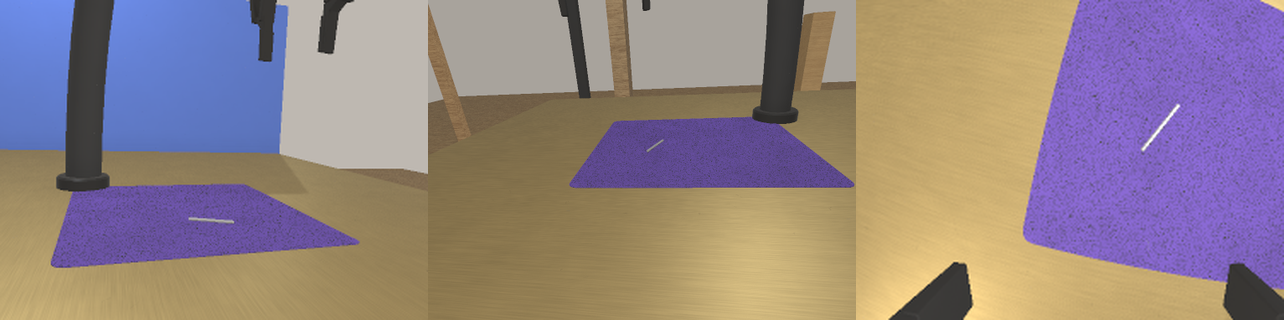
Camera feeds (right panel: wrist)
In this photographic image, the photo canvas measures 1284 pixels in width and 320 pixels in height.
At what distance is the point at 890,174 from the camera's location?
1.041 ft

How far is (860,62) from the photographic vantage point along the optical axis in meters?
0.310

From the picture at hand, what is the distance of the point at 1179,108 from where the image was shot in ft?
0.947

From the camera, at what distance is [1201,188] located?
294 mm

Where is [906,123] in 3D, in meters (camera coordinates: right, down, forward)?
(-0.181, -0.042, 0.311)

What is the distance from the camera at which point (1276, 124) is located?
0.924 ft

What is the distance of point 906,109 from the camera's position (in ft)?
1.015

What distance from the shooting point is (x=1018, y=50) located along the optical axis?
29.6 cm

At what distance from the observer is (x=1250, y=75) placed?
28.0 cm

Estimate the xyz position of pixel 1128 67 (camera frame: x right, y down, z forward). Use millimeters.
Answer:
(55, -91, 289)

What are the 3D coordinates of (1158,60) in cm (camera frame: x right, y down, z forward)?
(8.5, -9.9, 28.6)

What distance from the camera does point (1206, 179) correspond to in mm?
292
